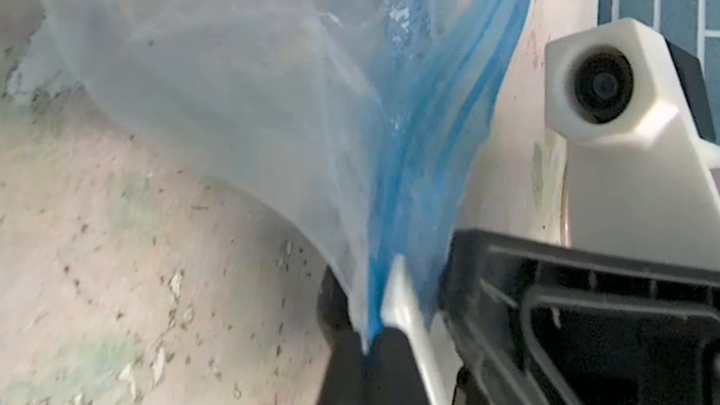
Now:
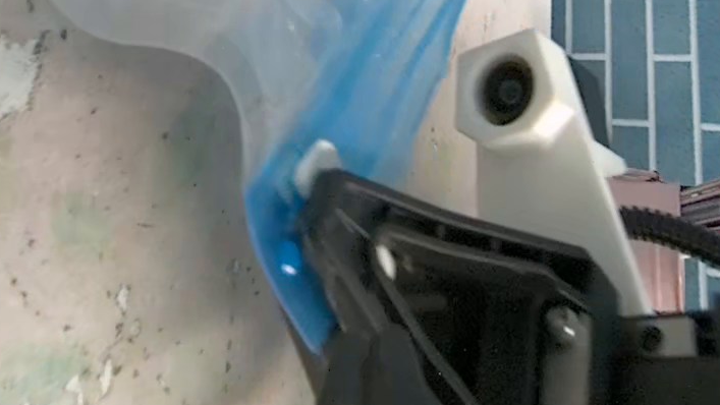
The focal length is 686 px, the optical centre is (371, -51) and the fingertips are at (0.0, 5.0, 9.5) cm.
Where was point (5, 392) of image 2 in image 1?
[58, 383]
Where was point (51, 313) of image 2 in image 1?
[104, 301]
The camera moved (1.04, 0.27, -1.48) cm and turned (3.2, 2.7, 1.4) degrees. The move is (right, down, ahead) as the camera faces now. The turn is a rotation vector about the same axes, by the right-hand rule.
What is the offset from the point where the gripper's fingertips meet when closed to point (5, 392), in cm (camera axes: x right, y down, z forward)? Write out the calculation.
Same point in image 1: (58, 383)
Lens distortion: small
Without the rotation = (58, 383) rotated by (-3.2, -2.7, -1.4) degrees = (17, 458)
Parallax in y = 458 - 392 = 66 px
Pixels from centre = 458 - (-51) = 509 px
Depth = (focal length * move down - pixels from centre * move ahead) / parallax = (686 * 0.27 - 509 * (-1.48)) / 66 = (185.22 - (-753.32)) / 66 = 938.54 / 66 = 14.2 cm
Right of the camera: about -7.6 cm
Down from the camera: about 8.6 cm
Offset = (right, down, depth) - fingertips = (-7.6, 8.6, 14.2) - (0.0, 5.0, 9.5) = (-7.6, 3.6, 4.7) cm
Between the fingers? no
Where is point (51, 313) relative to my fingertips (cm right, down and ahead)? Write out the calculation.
Same point in image 1: (104, 301)
Lens distortion: small
Without the rotation = (104, 301) rotated by (-3.2, -2.7, -1.4) degrees = (67, 366)
Parallax in y = 366 - 313 = 53 px
Pixels from centre = 366 - (-51) = 417 px
Depth = (focal length * move down - pixels from centre * move ahead) / parallax = (686 * 0.27 - 417 * (-1.48)) / 53 = (185.22 - (-617.16)) / 53 = 802.38 / 53 = 15.1 cm
Right of the camera: about -7.0 cm
Down from the camera: about 7.5 cm
Offset = (right, down, depth) - fingertips = (-7.0, 7.5, 15.1) - (0.0, 5.0, 9.5) = (-7.0, 2.5, 5.6) cm
Between the fingers? no
